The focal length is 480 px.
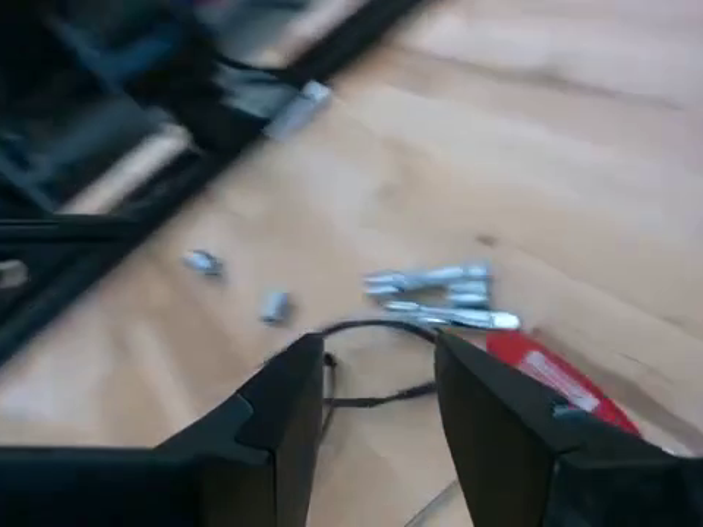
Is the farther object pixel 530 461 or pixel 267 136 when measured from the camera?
pixel 267 136

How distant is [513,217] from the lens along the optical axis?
0.286m

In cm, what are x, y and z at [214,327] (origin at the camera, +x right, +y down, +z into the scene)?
(-9.7, 4.5, 33.2)

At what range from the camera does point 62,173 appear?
230.8cm

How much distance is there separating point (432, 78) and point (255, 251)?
0.710 ft

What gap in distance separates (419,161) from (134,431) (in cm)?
27.1

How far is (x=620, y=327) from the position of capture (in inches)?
8.73

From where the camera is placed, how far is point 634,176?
26.9 centimetres

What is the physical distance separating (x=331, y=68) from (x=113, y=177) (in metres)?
0.290

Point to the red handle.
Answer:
[547,376]

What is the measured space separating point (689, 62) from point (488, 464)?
0.341 meters

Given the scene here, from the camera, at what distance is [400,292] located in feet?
0.895

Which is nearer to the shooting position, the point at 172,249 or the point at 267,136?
the point at 172,249

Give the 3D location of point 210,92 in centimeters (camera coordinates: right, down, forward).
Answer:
(-13.0, -15.7, 43.1)

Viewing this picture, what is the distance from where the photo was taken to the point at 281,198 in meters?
0.395

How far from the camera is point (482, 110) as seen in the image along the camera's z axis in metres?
0.360

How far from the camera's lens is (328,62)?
18.94 inches
